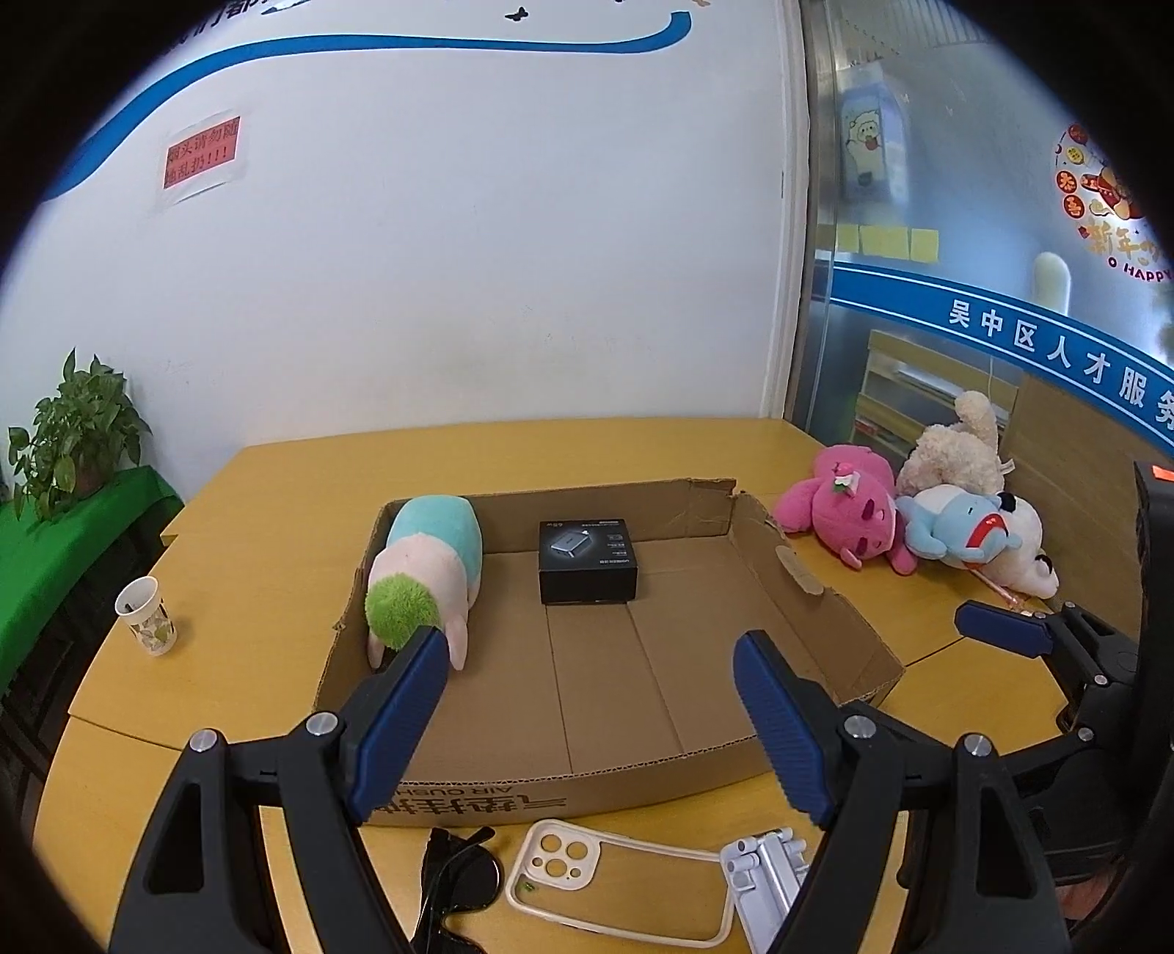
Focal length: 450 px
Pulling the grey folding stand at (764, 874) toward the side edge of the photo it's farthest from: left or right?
left
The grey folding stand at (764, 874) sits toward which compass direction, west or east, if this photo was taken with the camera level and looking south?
west
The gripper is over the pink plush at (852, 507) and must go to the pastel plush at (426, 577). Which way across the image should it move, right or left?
left
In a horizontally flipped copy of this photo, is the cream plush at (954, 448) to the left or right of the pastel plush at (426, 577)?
left
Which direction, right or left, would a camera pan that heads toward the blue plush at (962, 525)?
right
